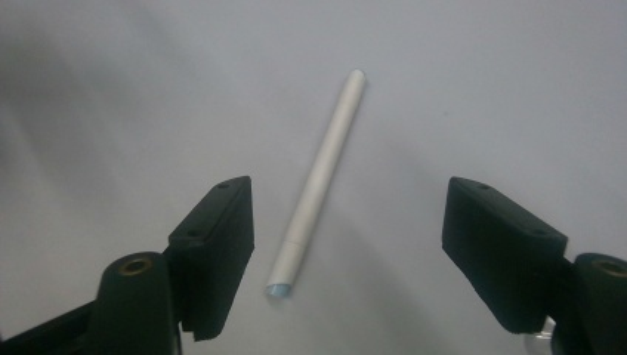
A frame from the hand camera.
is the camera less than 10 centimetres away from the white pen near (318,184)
No
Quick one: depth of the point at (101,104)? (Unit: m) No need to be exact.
0.22 metres.
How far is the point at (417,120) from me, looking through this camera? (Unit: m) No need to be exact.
Roughly 0.21 metres.
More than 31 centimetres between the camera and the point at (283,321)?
No
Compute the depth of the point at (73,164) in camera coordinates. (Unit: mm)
It's 207 millimetres away.
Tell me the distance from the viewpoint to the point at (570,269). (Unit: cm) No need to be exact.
Close to 7 centimetres.
